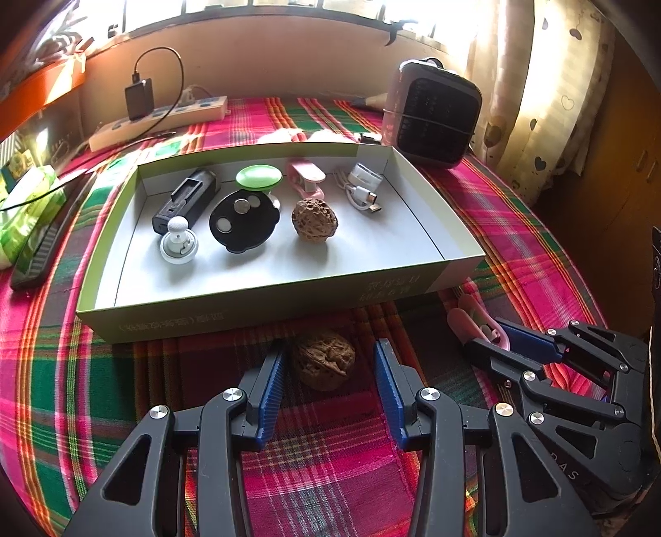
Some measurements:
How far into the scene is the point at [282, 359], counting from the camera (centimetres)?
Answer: 10.8 cm.
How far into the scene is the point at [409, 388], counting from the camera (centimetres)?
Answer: 8.3 cm.
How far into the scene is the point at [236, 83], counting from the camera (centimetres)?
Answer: 37.8 cm.
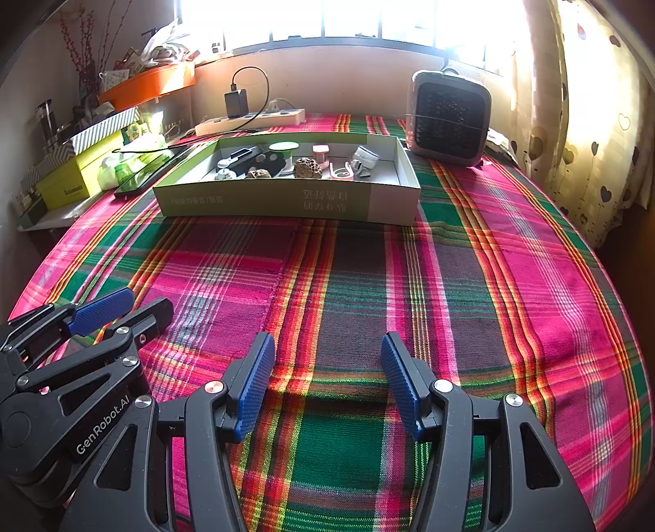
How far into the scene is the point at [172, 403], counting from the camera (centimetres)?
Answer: 6.5 cm.
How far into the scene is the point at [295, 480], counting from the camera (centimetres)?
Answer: 7.9 cm.
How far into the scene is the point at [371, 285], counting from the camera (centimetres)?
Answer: 15.4 cm.
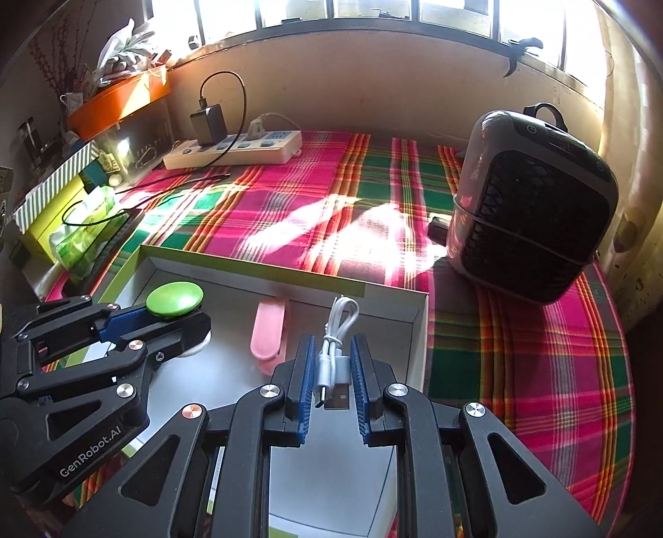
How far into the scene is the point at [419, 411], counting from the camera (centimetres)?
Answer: 6.8 cm.
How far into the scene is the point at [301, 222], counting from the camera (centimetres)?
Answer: 23.8 cm.
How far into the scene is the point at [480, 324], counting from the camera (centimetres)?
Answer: 16.1 cm.
